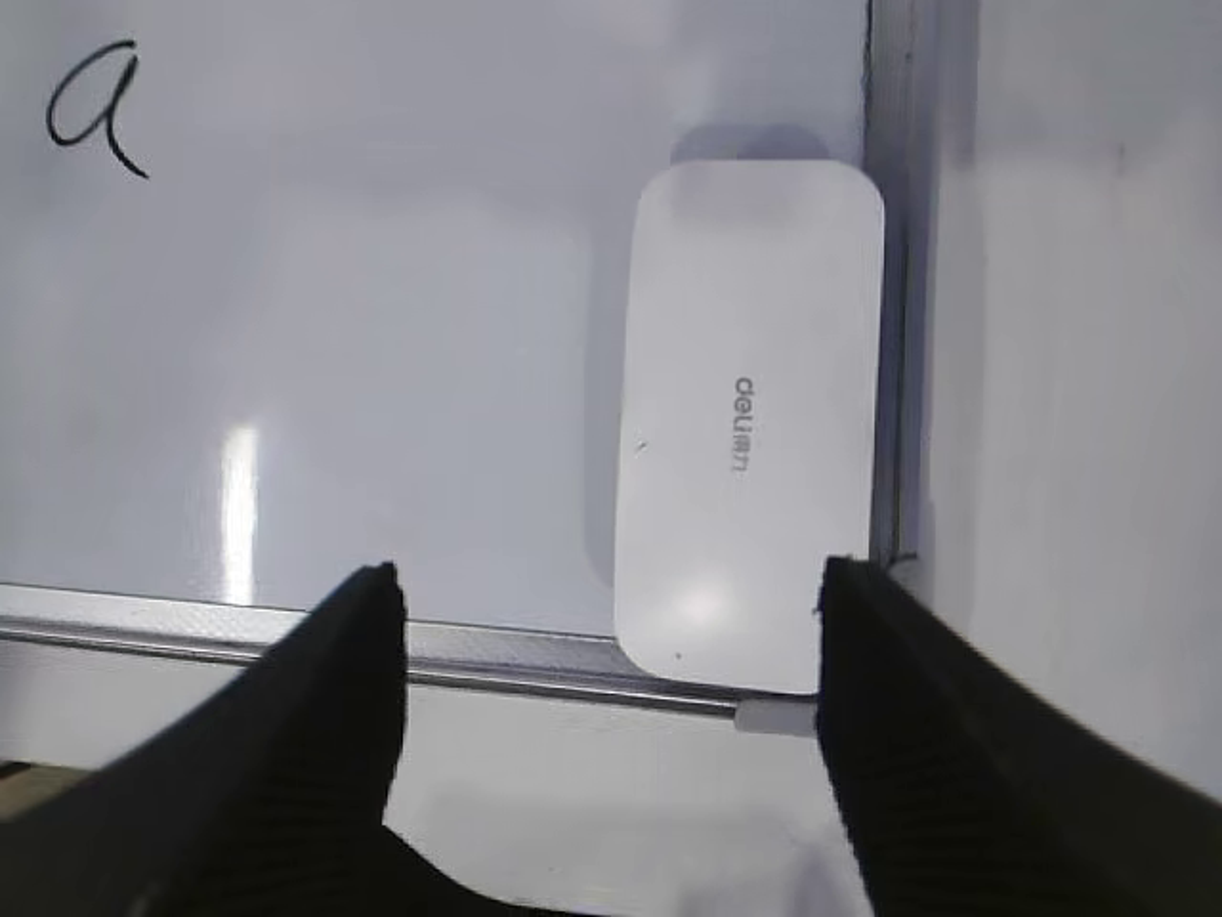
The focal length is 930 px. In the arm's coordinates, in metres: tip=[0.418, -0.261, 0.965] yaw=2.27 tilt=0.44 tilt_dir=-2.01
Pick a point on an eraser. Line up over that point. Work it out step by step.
Eraser: pixel (749, 430)
Spot straight below the gripper: (686, 512)
Offset right in the image ≈ 0.015 m
Offset up in the image ≈ 0.020 m
Image right, in the arm's axes = (cos(yaw), sin(yaw)) = (cos(2.27), sin(2.27)) = (-0.644, 0.765)
Image up, in the arm's axes = (-sin(yaw), cos(yaw)) = (-0.765, -0.644)
Move = offset right × image right + offset up × image up = 0.015 × (-0.644, 0.765) + 0.020 × (-0.765, -0.644) = (-0.025, -0.001) m
New position = tip + move = (0.418, -0.261) + (-0.025, -0.001) = (0.393, -0.262) m
Distance to move = √((-0.025)² + (-0.001)²) = 0.025 m
Lined up already (within 0.02 m)? 0.025 ≥ 0.02, so no
